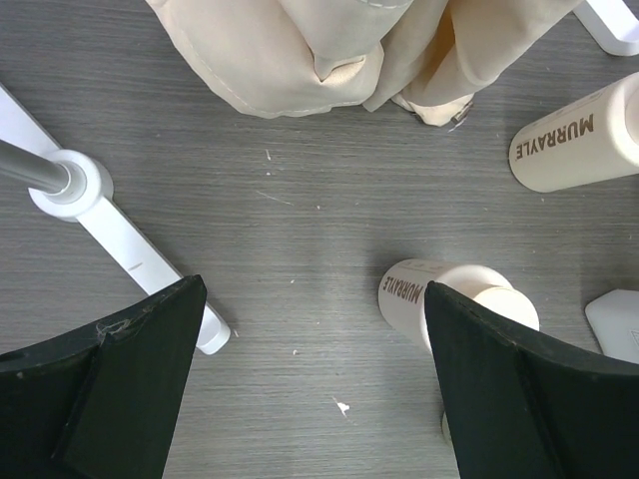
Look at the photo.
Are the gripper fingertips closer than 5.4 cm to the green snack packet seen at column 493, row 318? I can't spot any green snack packet.
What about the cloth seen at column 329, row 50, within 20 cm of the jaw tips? Yes
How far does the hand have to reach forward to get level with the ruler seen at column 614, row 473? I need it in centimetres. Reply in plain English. I can't spot any ruler.
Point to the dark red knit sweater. I can't find the dark red knit sweater in this picture.
